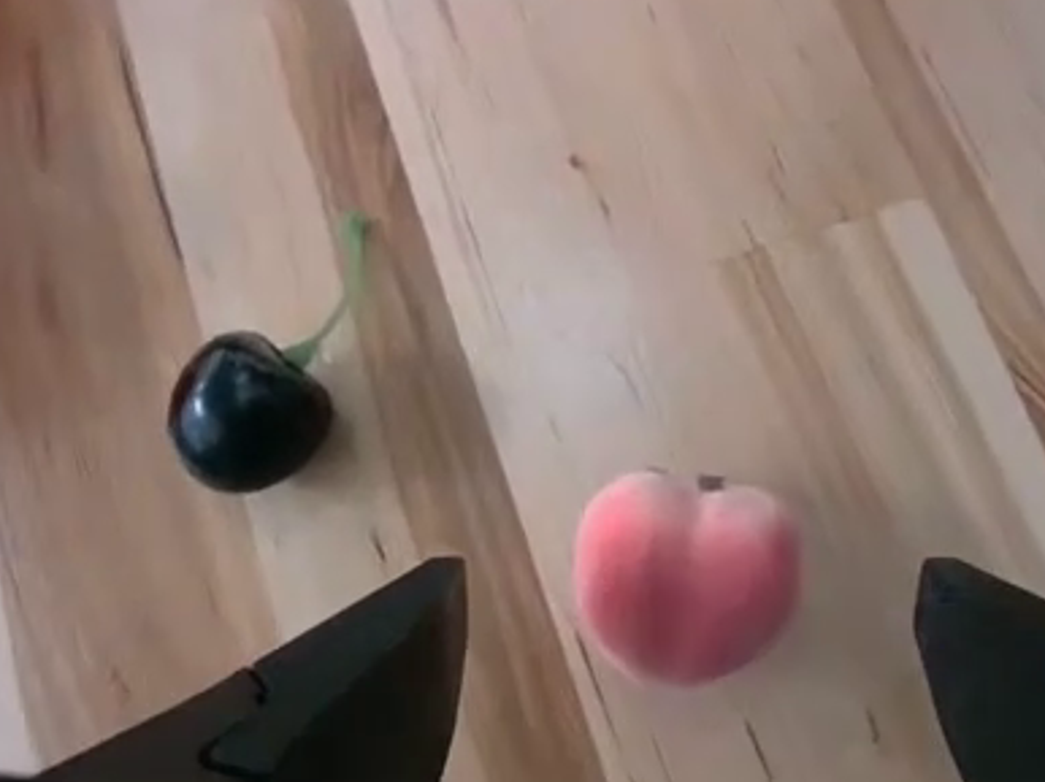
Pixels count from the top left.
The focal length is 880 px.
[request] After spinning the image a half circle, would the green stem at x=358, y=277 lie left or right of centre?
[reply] right
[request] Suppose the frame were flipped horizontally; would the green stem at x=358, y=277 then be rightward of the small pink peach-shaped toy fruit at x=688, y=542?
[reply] yes
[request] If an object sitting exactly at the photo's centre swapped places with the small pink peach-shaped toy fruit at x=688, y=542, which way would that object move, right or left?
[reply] right
